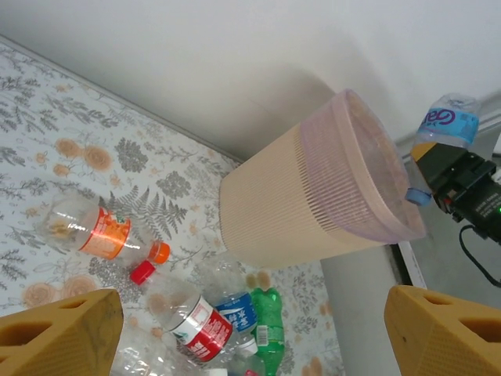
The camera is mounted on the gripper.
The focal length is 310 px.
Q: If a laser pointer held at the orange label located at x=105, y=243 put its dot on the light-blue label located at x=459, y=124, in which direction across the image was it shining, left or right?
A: Right
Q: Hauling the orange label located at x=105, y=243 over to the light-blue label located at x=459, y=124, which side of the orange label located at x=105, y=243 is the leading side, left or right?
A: Right
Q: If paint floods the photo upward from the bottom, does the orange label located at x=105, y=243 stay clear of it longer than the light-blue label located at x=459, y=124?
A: No
